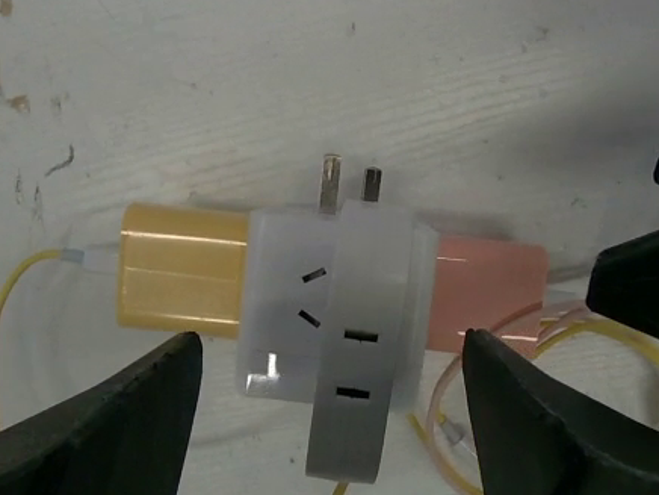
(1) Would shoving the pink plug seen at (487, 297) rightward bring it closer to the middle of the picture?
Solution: no
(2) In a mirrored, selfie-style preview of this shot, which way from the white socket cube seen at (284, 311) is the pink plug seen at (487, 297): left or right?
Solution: left
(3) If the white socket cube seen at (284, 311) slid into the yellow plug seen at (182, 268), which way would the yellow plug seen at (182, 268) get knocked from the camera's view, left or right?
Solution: left
